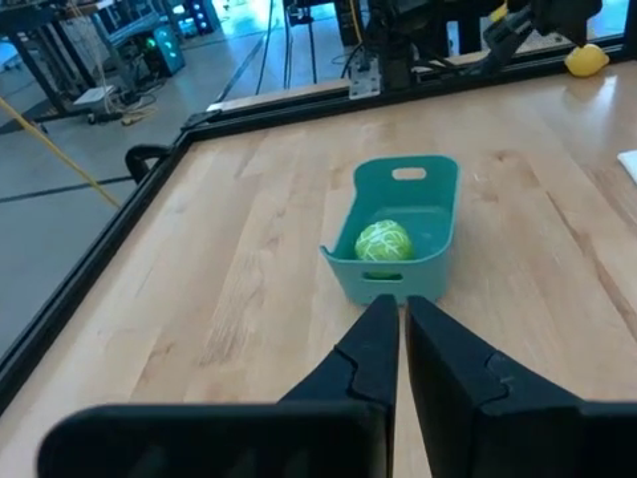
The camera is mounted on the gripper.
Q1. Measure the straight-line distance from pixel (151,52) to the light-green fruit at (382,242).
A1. Close to 196.8 inches.

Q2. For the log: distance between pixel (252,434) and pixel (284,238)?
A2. 17.0 inches

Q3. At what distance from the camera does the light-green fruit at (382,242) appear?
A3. About 13.9 inches.

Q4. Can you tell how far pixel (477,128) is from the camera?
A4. It's about 21.7 inches away.

